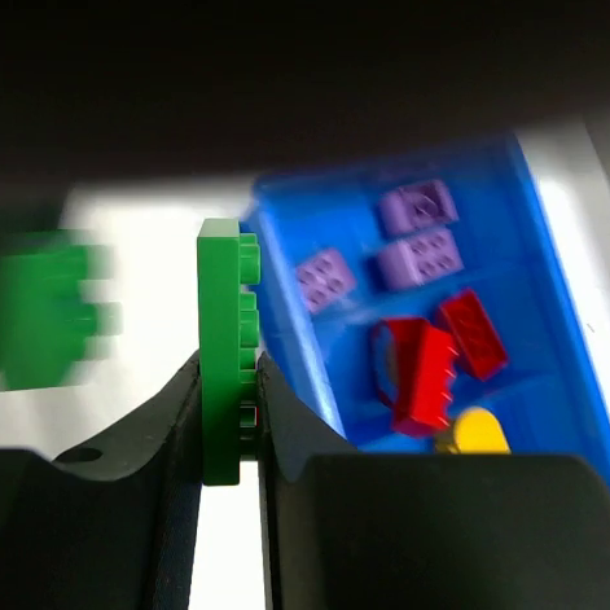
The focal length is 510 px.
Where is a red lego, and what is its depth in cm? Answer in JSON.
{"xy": [463, 312], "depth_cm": 38.7}
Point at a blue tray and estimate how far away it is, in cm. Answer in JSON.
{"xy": [545, 399], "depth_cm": 37.1}
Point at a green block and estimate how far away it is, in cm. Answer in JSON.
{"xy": [225, 253], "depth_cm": 11.0}
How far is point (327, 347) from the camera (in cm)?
37.6
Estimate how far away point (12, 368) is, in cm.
11.6
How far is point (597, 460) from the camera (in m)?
0.34
